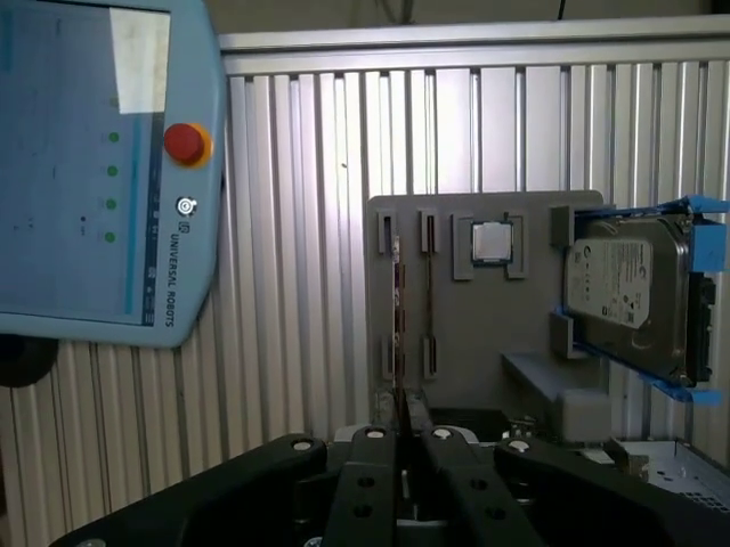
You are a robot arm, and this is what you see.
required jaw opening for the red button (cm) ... 3.0
